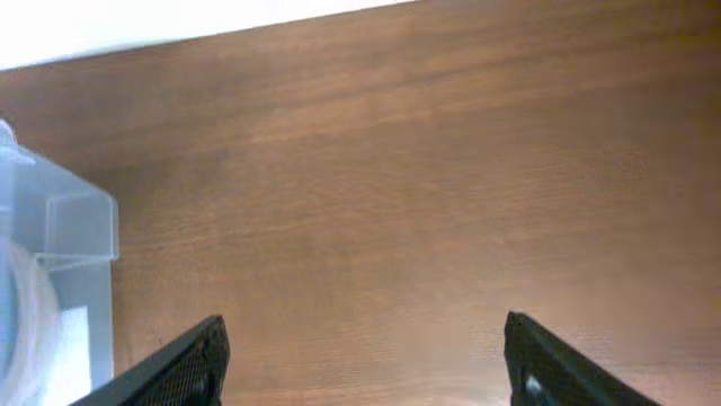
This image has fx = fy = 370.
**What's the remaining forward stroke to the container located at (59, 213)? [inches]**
approx. 10.2 inches

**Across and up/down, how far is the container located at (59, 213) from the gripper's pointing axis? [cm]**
30.7 centimetres to the left, then 9.4 centimetres down

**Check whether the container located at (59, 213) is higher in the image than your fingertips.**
yes

